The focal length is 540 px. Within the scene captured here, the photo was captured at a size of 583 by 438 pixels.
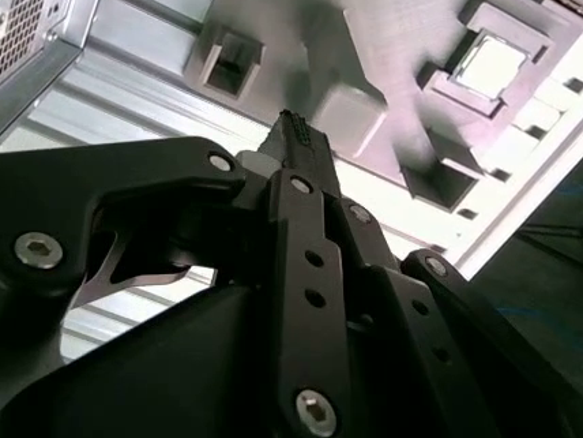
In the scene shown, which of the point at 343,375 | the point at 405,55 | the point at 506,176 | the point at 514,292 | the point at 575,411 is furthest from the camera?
the point at 514,292

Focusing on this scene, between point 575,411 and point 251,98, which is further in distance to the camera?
point 251,98

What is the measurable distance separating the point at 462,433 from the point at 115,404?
0.045m

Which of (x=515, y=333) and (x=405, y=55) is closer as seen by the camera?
(x=515, y=333)

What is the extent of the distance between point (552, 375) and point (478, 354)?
13 millimetres

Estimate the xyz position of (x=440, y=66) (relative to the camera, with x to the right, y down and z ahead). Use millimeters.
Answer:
(98, -101, 357)

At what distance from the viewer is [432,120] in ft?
1.247

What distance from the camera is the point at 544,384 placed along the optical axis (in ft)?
0.339

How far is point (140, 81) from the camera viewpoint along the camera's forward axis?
0.363 meters

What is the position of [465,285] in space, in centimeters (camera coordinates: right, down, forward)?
(3.9, 1.5, 12.6)

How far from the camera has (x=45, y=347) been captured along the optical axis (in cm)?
7.7

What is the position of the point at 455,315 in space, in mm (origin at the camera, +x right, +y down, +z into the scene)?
(34, 20, 116)

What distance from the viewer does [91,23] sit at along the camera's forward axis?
33.5 cm

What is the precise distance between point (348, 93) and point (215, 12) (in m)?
0.157

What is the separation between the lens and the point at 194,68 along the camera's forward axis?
0.356 metres

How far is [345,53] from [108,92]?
7.49 inches

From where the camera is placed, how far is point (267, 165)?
0.468 ft

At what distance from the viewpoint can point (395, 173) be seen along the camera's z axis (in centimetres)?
40.7

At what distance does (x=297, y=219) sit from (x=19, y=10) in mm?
208

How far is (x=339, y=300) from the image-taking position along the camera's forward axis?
0.300ft

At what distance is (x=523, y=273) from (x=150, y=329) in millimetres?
1659

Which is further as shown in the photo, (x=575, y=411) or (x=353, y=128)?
(x=353, y=128)

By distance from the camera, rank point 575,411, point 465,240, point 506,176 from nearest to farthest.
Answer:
1. point 575,411
2. point 506,176
3. point 465,240
